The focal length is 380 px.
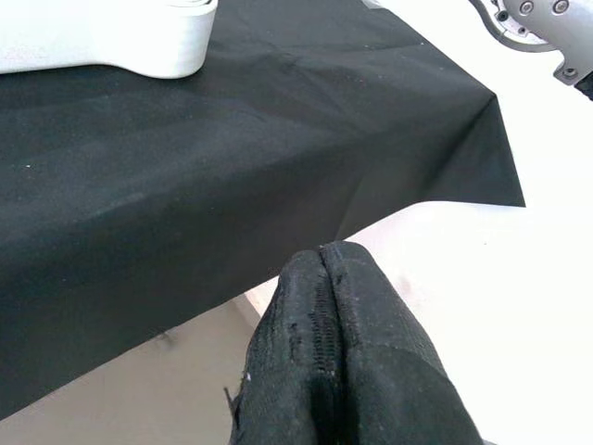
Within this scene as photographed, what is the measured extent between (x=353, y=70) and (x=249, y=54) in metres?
0.092

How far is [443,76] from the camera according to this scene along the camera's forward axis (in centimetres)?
36.6

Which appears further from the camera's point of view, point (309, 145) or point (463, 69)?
point (463, 69)

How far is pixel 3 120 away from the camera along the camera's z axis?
187 mm

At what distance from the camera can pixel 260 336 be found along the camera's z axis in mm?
70

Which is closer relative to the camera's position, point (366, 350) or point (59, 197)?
point (366, 350)

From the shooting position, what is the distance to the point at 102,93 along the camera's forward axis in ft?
0.719

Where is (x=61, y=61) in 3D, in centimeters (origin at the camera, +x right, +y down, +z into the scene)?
(-13.4, -9.1, 21.1)

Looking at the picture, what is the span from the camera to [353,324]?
0.064m

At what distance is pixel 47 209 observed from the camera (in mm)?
172

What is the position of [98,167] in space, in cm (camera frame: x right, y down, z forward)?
(-10.2, -2.8, 19.0)

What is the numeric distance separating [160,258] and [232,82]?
13.1 cm

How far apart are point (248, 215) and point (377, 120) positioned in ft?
0.436

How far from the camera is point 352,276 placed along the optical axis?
74 millimetres

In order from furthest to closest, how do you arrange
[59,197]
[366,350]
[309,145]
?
[309,145]
[59,197]
[366,350]

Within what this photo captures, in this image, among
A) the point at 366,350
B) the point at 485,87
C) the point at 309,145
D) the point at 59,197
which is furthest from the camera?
the point at 485,87

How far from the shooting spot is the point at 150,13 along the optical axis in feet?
0.643

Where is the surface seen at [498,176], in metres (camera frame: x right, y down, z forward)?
(0.209, -0.049, 0.396)

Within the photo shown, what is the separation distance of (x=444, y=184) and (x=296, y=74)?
233 millimetres

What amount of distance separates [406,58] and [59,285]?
0.346m

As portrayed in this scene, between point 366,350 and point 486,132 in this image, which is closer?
point 366,350

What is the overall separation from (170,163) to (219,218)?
43 mm

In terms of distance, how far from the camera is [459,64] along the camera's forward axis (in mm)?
372
